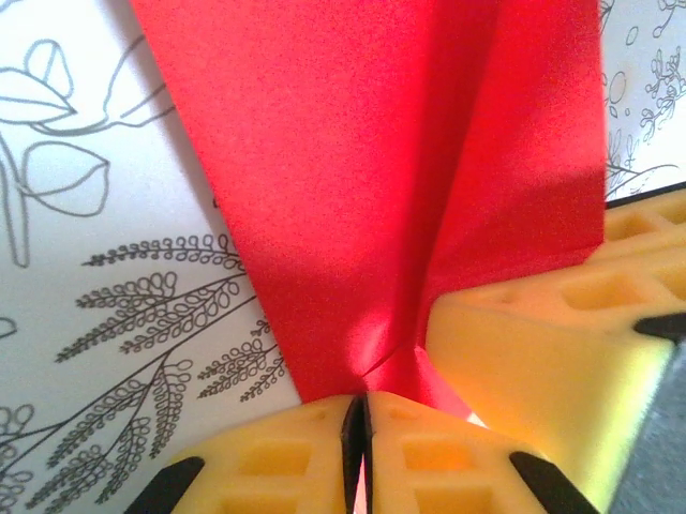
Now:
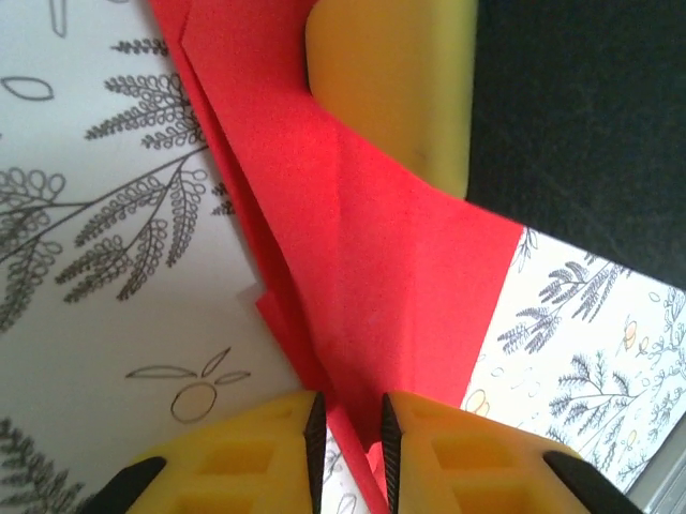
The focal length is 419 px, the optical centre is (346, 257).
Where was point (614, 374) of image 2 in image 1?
hidden
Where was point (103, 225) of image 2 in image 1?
[79, 439]
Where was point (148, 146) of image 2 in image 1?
[127, 351]
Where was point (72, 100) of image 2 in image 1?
[39, 327]
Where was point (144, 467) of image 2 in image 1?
on the gripper
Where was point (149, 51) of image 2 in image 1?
[126, 257]
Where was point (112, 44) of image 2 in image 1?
[83, 260]
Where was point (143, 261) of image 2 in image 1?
[124, 460]
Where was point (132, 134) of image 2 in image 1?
[109, 344]
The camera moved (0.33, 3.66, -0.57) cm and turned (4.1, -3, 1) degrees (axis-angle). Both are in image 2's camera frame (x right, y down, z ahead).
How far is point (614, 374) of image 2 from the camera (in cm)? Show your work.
Same point in image 1: hidden, so can't triangulate
Estimated depth ≈ 18.3 cm
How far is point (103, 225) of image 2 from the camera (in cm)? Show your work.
Same point in image 1: (79, 439)
Lens distortion: small
With the camera's turn undone = (79, 439) rotated by (-4.1, 3, -1) degrees = (104, 474)
Shift in y = 474 − 225 = 249 px
Pixels from centre = 474 − 257 = 217 px
Depth = (focal length × move down − pixels from centre × move ahead) ÷ shift = (419 × 3.66 − 217 × (-0.57)) ÷ 249 = (1533.54 − (-123.69)) ÷ 249 = 1657.23 ÷ 249 = 6.7 cm
